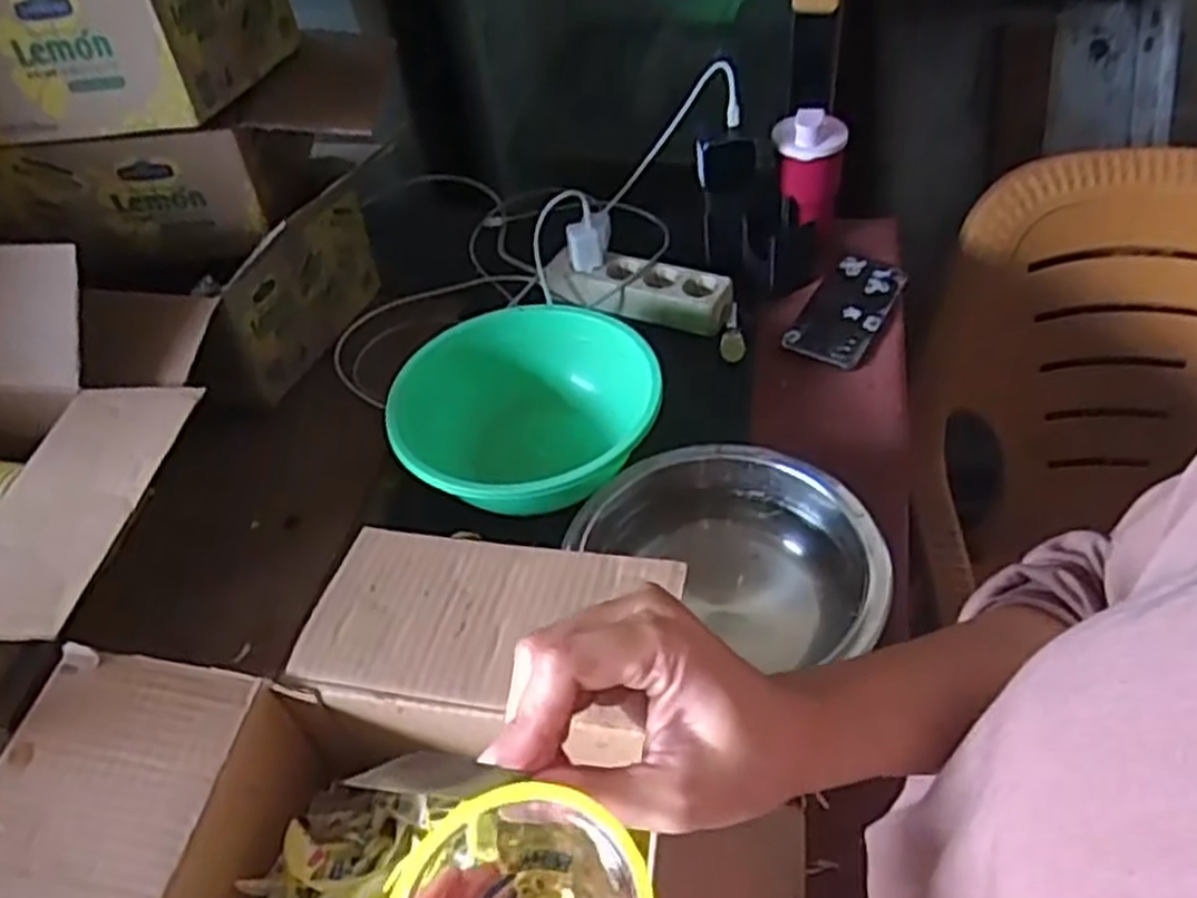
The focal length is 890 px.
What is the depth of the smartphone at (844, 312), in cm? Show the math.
Edges: (881, 262), (814, 360)
Actual size parallel to the image plane ~ 12.0 cm
Apparent size = sqrt((881 - 814)**2 + (360 - 262)**2) = 119 px
Depth = focal length * actual size / apparent size = 890 * 12.0 / 119 = 89.7 cm
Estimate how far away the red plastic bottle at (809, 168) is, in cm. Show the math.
Edges: (821, 107), (800, 224)
Actual size parallel to the image plane ~ 12.3 cm
Apparent size = sqrt((821 - 800)**2 + (224 - 107)**2) = 119 px
Depth = focal length * actual size / apparent size = 890 * 12.3 / 119 = 92.0 cm
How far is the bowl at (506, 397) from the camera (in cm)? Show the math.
Edges: (384, 406), (661, 406)
Actual size parallel to the image plane ~ 24.3 cm
Apparent size = 661 - 384 = 277 px
Depth = focal length * actual size / apparent size = 890 * 24.3 / 277 = 78.1 cm
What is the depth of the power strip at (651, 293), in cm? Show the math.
Edges: (545, 269), (730, 310)
Actual size parallel to the image plane ~ 20.0 cm
Apparent size = sqrt((730 - 545)**2 + (310 - 269)**2) = 189 px
Depth = focal length * actual size / apparent size = 890 * 20.0 / 189 = 94.2 cm
